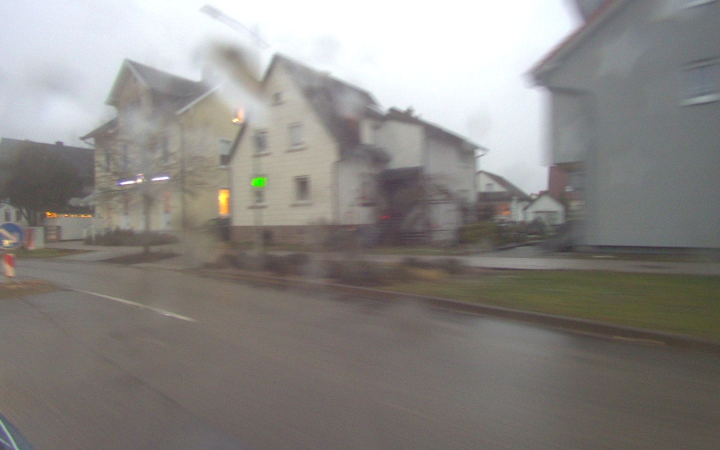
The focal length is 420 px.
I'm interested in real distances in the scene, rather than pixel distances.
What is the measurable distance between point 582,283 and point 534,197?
40418 mm

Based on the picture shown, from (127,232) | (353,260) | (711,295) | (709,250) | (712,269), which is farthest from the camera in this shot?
(127,232)

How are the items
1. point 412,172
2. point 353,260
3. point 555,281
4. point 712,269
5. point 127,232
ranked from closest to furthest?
point 555,281
point 712,269
point 353,260
point 412,172
point 127,232

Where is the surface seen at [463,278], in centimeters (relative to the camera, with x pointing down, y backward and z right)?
(127, -1038, 250)

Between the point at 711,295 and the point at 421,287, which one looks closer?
the point at 711,295

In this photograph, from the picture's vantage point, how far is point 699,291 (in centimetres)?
768

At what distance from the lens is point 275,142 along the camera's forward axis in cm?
2266

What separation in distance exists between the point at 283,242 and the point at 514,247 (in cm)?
1173

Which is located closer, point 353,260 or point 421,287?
point 421,287

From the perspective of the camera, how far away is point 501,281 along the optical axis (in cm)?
939

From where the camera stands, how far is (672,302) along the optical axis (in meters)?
7.05

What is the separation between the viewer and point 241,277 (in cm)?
1246

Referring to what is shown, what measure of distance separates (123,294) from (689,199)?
15371 millimetres

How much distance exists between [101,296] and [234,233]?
591 inches

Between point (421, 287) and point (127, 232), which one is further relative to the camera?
point (127, 232)

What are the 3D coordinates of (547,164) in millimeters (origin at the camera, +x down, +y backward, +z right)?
(-2013, -14598, 6330)

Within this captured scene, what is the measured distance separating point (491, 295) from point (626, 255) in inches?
290

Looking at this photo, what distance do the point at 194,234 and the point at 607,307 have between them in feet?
81.6

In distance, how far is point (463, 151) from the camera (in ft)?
103

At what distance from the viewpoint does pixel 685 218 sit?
41.1 ft

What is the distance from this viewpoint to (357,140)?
2227 cm

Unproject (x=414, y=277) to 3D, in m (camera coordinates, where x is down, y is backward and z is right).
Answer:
(1.18, -9.76, 1.25)

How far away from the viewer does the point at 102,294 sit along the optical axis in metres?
9.96
